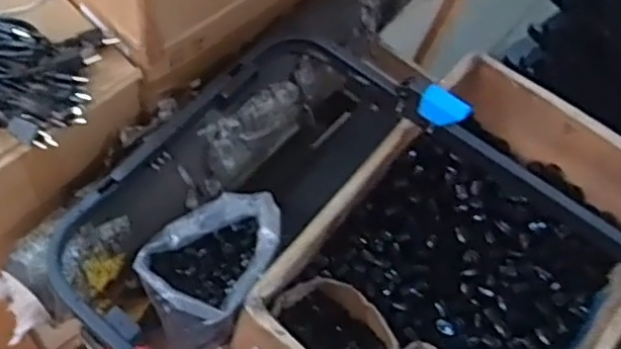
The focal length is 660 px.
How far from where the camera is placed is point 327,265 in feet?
3.038

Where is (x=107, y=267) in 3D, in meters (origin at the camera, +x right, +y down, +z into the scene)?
(-0.248, 0.114, 0.774)

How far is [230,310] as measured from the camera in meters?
0.774

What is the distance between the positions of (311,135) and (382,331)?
1.469 ft

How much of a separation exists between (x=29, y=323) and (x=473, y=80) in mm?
696

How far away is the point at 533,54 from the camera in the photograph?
1.883 meters

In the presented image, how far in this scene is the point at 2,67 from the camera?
0.783 meters

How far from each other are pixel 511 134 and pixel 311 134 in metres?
0.339

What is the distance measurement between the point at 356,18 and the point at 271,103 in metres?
0.215

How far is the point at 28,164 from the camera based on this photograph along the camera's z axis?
73.8cm

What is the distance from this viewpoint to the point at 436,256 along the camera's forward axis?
3.234ft

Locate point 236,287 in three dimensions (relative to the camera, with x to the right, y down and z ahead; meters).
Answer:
(-0.093, 0.137, 0.792)

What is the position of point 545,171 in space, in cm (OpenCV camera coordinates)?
(33.5, -0.2, 105.9)

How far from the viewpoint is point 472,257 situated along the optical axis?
98.5 centimetres

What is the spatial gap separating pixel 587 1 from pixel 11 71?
1397 millimetres

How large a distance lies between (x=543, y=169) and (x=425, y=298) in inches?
10.81

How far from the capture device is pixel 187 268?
0.826 m

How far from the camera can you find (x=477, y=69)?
1.001 metres
